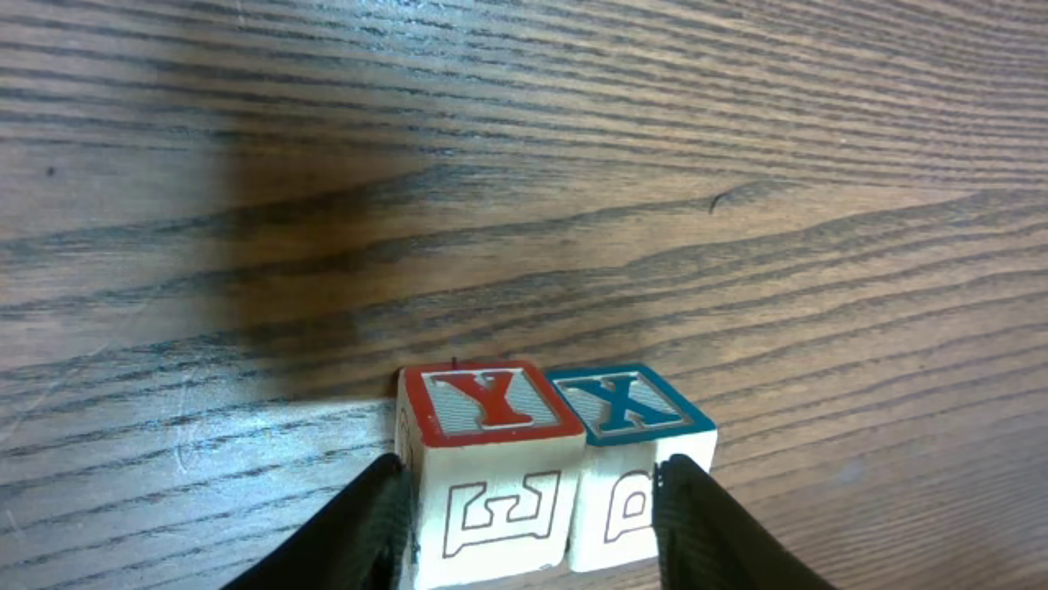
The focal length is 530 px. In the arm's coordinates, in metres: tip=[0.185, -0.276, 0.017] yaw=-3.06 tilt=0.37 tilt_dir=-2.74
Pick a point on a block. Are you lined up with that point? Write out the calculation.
Block: at (488, 436)
Spot straight below the gripper: (520, 485)
Gap right in the image: about -0.006 m
Gap up in the image: about 0.012 m
Image right, in the arm's axes = (cos(yaw), sin(yaw)) = (cos(-3.06), sin(-3.06)) = (-0.997, -0.082)
Image up, in the arm's axes = (-sin(yaw), cos(yaw)) = (0.082, -0.997)
Move = gap right * image right + gap up * image up = -0.006 * (-0.997, -0.082) + 0.012 * (0.082, -0.997) = (0.007, -0.011) m
Goal = tip + move = (0.185, -0.276) + (0.007, -0.011) = (0.192, -0.287) m
Length of the move = sqrt(0.007^2 + (-0.011)^2) = 0.013 m
Lined up (within 0.02 m)? 0.013 < 0.02, so yes
